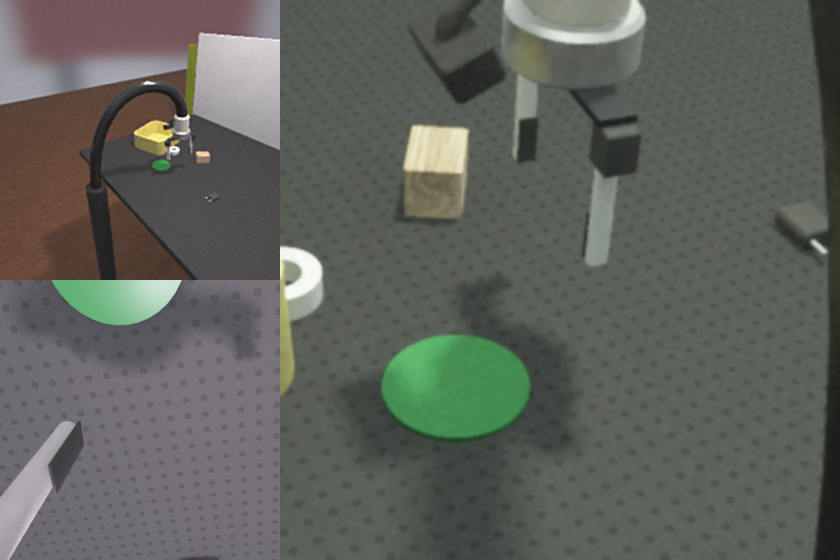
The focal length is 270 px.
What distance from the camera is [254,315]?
0.578 ft

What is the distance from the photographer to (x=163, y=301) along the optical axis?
176mm

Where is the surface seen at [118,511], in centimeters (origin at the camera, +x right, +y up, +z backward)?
(-1.9, -8.9, -27.3)

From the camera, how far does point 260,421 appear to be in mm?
212

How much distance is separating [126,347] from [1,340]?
9.0 centimetres

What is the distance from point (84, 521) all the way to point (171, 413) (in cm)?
14.8

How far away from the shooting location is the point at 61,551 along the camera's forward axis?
0.308 meters

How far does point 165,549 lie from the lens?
0.959 ft

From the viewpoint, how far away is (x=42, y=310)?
0.193 m

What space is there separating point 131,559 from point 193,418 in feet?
0.596

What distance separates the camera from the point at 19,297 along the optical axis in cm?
19.1

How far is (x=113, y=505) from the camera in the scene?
0.888ft

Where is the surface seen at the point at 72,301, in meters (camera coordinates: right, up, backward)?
(-0.044, 0.079, -0.184)

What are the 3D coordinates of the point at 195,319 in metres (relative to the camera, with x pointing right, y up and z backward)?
(0.038, 0.069, -0.182)

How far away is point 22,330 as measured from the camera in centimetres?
20.1
